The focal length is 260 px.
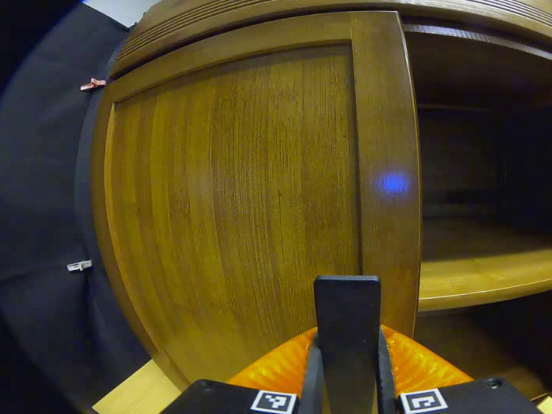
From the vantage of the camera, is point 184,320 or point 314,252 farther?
point 184,320

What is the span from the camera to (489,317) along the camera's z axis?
0.347m

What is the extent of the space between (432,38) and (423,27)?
1.6 centimetres

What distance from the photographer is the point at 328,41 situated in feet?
0.415

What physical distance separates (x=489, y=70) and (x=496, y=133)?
308 mm

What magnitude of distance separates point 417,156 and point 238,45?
5.91 inches

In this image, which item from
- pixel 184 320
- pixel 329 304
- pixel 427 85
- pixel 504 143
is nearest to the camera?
pixel 329 304

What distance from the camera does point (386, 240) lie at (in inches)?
5.07

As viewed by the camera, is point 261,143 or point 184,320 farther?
point 184,320

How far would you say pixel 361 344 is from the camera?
100 millimetres

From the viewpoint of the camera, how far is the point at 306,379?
0.080m

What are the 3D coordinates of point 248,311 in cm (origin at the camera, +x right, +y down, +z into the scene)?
(-2.5, 8.6, 17.1)

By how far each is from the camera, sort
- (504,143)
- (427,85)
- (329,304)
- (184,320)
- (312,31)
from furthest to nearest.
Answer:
(504,143)
(427,85)
(184,320)
(312,31)
(329,304)

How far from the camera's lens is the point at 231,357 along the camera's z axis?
18.8 cm

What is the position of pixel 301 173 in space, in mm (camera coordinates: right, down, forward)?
(14, -22, 145)

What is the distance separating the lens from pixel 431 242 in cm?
24.0

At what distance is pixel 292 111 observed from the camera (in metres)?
0.142

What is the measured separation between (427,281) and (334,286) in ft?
0.307

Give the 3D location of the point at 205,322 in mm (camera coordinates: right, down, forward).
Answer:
(-66, 108, 188)

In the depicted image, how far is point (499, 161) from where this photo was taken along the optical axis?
349 mm

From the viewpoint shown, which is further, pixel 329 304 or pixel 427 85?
pixel 427 85

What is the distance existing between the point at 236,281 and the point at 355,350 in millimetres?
97

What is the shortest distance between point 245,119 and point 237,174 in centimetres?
4.0
